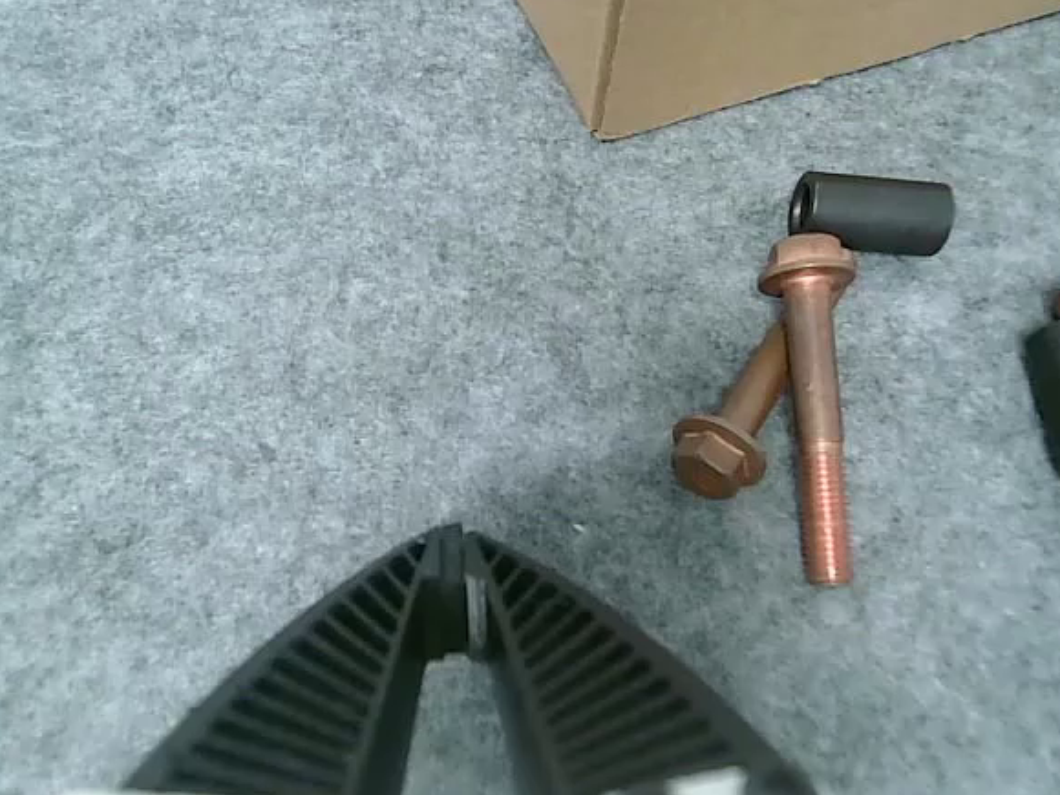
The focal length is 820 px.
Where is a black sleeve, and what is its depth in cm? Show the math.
Location: (872, 214)
Edge pixels: (868, 253), (874, 179)
Size in the image = √((874 - 868)² + (253 - 179)²) = 74 px
Real size ≈ 1.8 cm
Depth = focal length · real size / size in the image = 820 · 1.8 / 74 = 19.9 cm
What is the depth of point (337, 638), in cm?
10.3
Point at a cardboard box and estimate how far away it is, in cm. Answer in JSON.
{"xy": [755, 42], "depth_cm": 19.8}
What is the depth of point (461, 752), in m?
0.157
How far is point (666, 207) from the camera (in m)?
0.214
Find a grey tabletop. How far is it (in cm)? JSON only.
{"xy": [207, 298], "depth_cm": 19.6}
